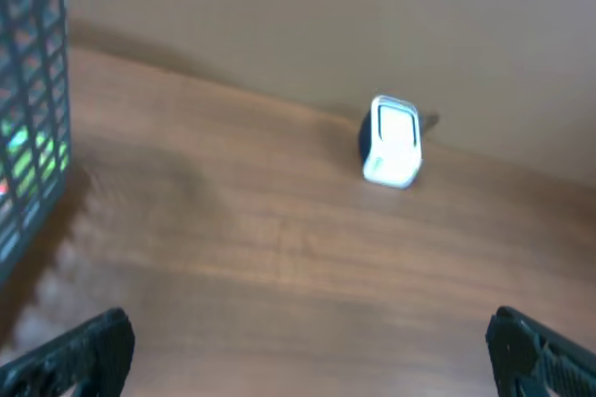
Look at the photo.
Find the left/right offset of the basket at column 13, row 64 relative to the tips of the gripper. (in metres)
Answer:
0.19 m left
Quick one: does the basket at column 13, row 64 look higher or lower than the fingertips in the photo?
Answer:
higher
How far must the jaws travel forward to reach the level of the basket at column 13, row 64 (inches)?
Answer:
7 in
